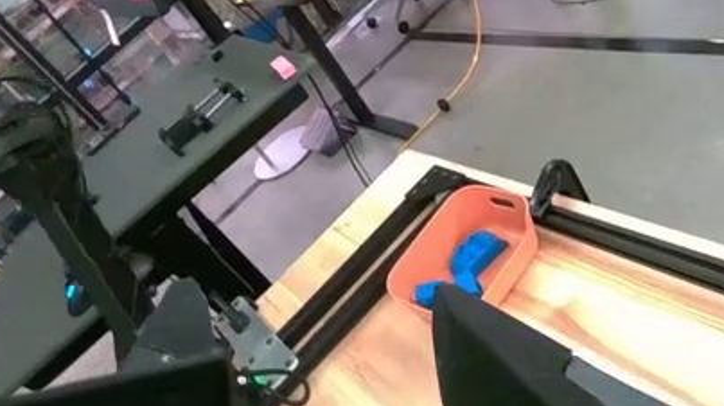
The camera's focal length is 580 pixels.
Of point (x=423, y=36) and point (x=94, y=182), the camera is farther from point (x=423, y=36).
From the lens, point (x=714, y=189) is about 5 feet away.
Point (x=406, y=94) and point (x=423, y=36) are 2 feet apart.
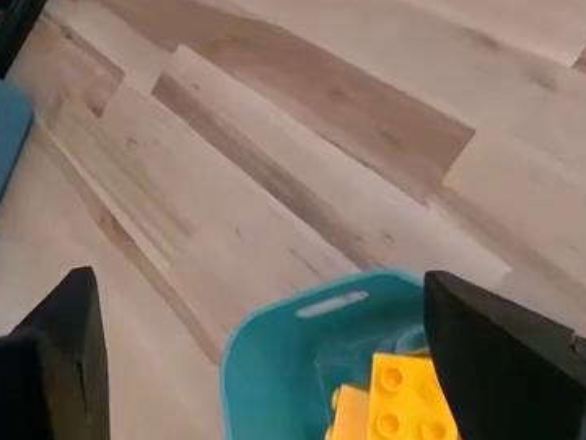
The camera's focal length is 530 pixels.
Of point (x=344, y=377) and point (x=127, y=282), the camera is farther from point (x=127, y=282).
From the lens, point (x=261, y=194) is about 1 foot away.
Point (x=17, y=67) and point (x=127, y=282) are 1 foot apart.
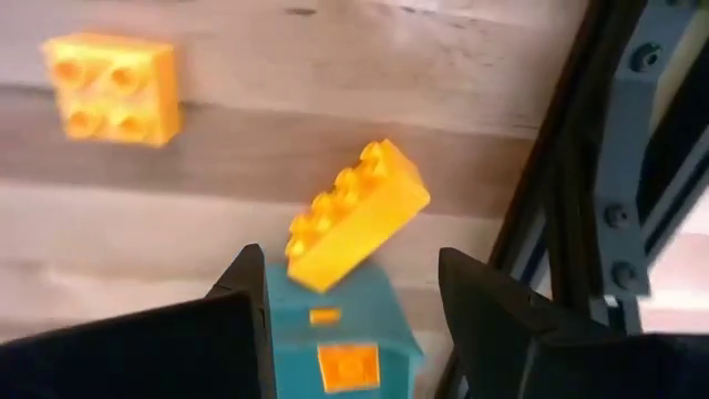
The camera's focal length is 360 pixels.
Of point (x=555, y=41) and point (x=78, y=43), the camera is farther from point (x=555, y=41).
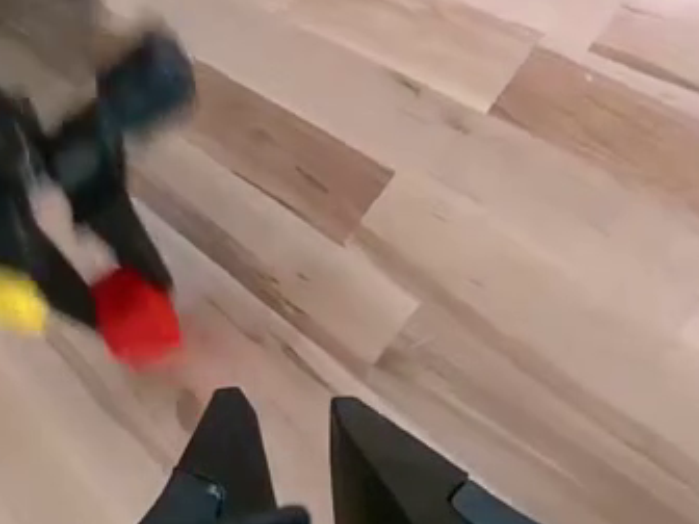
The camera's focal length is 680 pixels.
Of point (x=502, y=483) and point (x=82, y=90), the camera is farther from point (x=82, y=90).
